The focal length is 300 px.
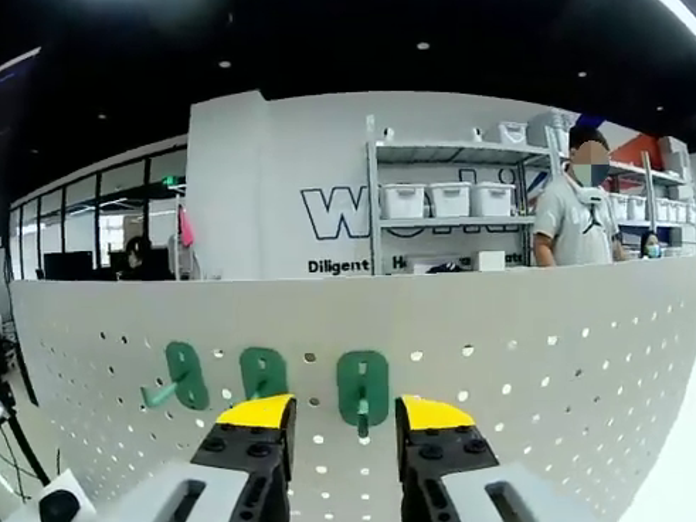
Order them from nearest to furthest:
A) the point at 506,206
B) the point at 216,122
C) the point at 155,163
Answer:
the point at 506,206 < the point at 216,122 < the point at 155,163

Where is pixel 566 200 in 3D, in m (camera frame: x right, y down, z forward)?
(0.944, -0.256, 1.024)

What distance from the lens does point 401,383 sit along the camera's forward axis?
0.452 feet

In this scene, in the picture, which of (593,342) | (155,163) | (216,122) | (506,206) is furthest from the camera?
(155,163)

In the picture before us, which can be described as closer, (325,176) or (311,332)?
(311,332)

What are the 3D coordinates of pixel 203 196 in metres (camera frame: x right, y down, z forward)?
(-1.350, -0.603, 2.528)

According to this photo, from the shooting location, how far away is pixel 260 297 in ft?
0.459

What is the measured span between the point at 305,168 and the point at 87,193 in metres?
3.552

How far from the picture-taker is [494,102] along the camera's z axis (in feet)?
8.220

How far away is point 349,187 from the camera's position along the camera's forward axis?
263.6cm

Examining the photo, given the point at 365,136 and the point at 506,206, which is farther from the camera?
the point at 365,136

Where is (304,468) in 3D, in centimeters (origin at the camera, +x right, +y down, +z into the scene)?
(-2.6, 12.5, 14.7)

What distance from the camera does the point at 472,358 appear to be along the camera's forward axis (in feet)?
0.440

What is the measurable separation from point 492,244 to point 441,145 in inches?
45.75

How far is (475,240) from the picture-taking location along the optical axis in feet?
8.676

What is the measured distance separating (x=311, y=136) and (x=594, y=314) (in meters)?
2.778

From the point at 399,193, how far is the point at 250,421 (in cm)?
203.2

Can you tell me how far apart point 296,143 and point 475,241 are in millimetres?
1901

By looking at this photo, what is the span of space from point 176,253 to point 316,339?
103.72 inches

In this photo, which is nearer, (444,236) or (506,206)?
(506,206)

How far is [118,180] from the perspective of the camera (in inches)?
123.68

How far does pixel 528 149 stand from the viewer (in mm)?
1982

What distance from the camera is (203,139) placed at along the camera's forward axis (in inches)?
98.81
